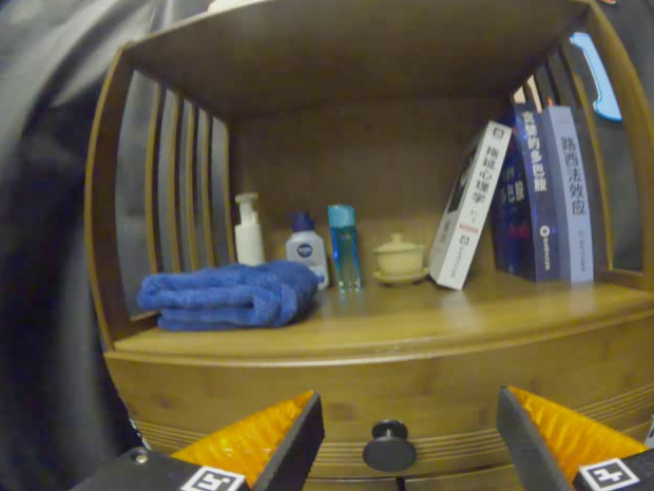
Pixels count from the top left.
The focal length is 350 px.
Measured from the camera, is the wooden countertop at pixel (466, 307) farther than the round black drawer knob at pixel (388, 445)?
Yes

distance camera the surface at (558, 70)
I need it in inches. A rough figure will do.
Roughly 13 inches from the viewpoint.

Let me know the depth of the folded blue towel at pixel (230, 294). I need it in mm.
It's roughly 319 millimetres from the lens.

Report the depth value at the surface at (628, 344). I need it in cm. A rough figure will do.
Depth: 19 centimetres.

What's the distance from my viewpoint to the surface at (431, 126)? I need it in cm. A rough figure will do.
Around 58 centimetres.

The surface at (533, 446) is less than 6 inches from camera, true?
Yes

